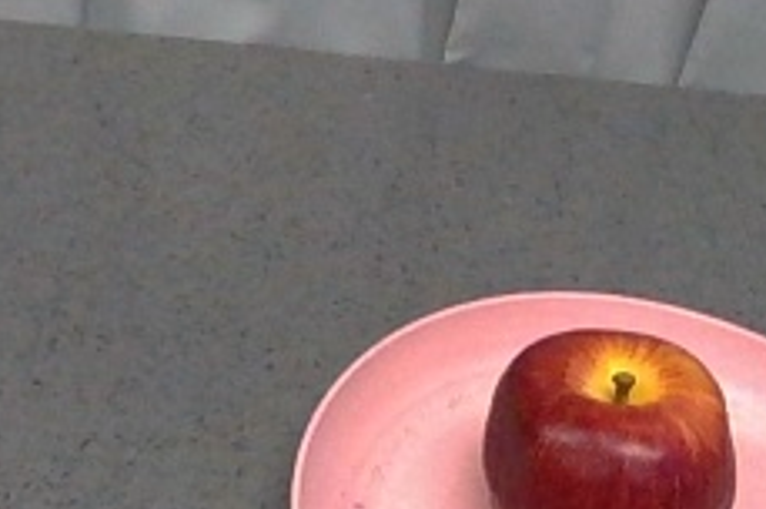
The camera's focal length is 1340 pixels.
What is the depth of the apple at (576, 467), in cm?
39.5
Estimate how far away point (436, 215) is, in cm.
61.8
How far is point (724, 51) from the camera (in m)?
0.725
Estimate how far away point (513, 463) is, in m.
0.408
